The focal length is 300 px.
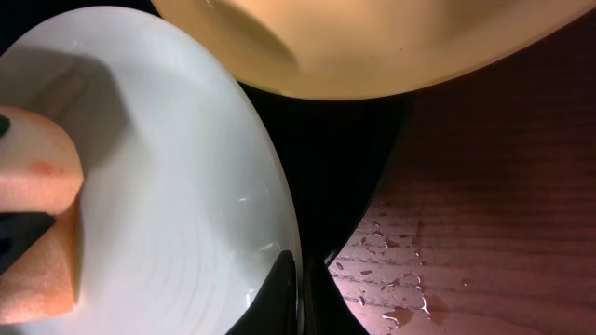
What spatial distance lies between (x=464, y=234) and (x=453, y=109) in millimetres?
51

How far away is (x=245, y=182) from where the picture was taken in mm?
105

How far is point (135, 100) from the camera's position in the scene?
11.8cm

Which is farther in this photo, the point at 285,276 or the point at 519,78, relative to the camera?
the point at 519,78

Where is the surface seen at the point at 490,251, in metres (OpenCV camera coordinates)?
(0.078, 0.034, 0.120)

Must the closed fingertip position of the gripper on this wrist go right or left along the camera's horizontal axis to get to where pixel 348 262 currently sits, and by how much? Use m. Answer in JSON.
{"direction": "right", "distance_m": 0.024}

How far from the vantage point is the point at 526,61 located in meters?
0.11

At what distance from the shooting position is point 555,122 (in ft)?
0.36

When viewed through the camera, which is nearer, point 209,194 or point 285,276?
point 285,276

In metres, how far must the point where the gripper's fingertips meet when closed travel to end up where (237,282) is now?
0.03

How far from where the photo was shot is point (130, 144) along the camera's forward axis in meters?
0.12

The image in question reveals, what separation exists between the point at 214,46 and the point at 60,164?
7.5 centimetres

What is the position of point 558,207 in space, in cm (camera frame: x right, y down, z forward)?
(10.0, 1.5, 11.3)

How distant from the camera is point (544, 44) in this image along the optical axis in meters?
0.11

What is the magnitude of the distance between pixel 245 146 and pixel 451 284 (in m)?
0.10

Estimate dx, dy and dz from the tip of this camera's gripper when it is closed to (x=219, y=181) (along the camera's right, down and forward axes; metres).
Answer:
(-0.027, -0.029, 0.014)

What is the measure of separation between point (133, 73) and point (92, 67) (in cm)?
2.2

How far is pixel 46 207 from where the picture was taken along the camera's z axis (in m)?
0.12

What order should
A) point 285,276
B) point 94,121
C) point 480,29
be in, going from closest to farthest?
point 285,276 < point 480,29 < point 94,121

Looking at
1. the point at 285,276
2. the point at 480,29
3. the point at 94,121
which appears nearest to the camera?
the point at 285,276

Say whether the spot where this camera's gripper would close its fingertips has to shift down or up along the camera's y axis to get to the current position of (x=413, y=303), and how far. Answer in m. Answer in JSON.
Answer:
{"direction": "down", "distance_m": 0.024}

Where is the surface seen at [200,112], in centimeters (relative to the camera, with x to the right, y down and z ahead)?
(-3.4, -1.9, 10.7)

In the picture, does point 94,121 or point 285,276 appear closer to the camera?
point 285,276

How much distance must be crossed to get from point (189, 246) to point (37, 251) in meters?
0.06

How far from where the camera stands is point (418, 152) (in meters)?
0.12

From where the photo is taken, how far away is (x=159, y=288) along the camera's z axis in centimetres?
12.3

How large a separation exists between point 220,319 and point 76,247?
0.245 ft
